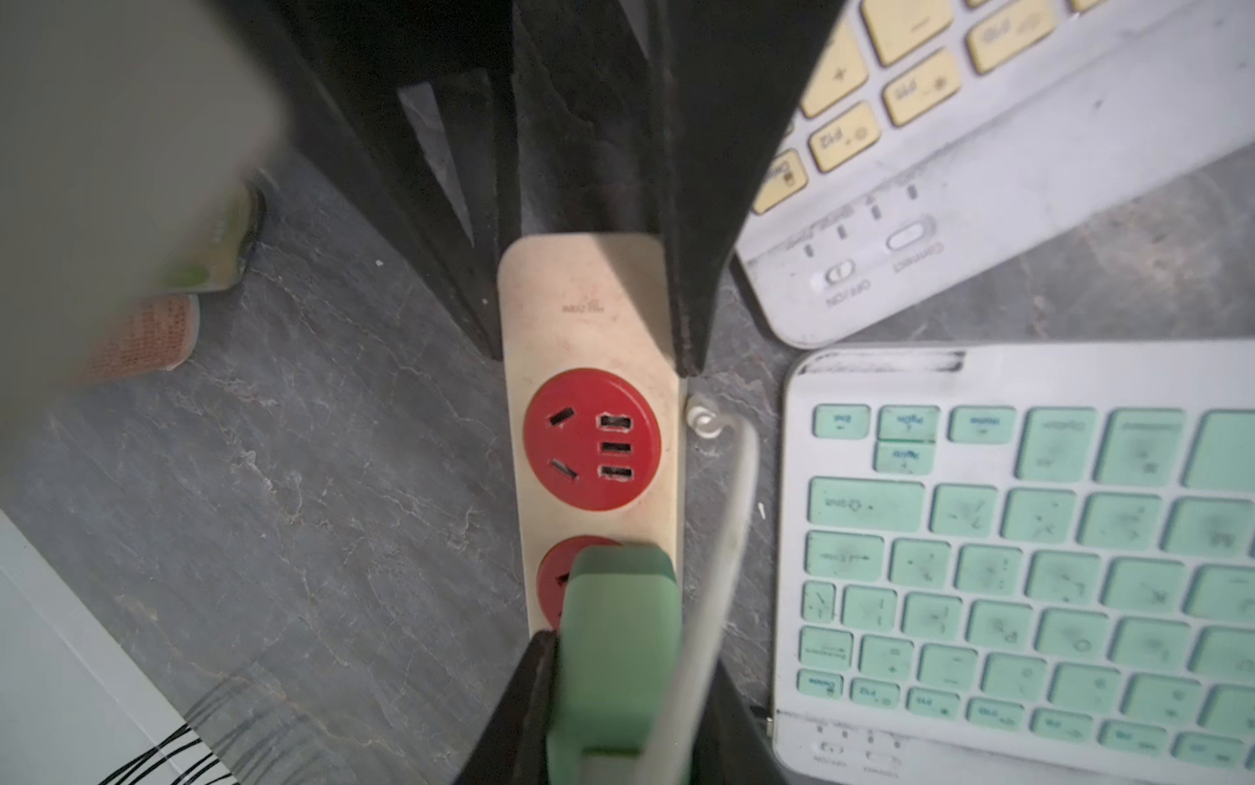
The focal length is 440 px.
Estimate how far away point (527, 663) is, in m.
0.081
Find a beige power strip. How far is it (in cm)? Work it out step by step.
Pixel: (585, 314)
Edge pixels: (511, 436), (682, 421)
Size in the image = sqrt((682 - 511)^2 + (436 - 421)^2) = 172 px
True size ≈ 4.4 cm
Distance = focal length * true size / size in the image = 440 * 4.4 / 172 = 11.3 cm
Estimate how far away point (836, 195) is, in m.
0.105
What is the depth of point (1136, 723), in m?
0.125
